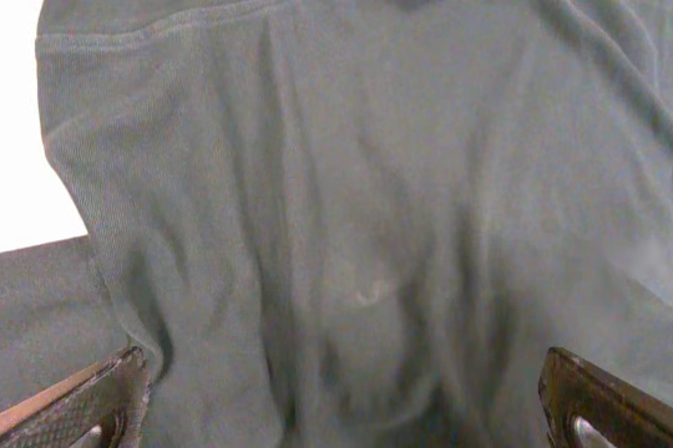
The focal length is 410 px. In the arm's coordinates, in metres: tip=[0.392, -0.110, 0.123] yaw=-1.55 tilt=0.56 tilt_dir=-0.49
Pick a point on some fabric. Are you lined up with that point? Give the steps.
Fabric: at (406, 191)
Where the gripper would land: (274, 290)
Gap right in the picture ≈ 0.080 m
Gap up in the picture ≈ 0.059 m
Picture right, in the arm's axes = (cos(yaw), sin(yaw)) = (cos(-1.55), sin(-1.55)) = (0.021, -1.000)
Picture up, in the arm's axes = (-sin(yaw), cos(yaw)) = (1.000, 0.021)
Move = gap right · picture right + gap up · picture up = 0.080 · (0.021, -1.000) + 0.059 · (1.000, 0.021) = (0.061, -0.079) m
Target = tip + move = (0.392, -0.110) + (0.061, -0.079) = (0.453, -0.189) m
Length of the move = √(0.061² + (-0.079)²) = 0.100 m
Lined up (within 0.02 m)? 0.100 ≥ 0.02, so no
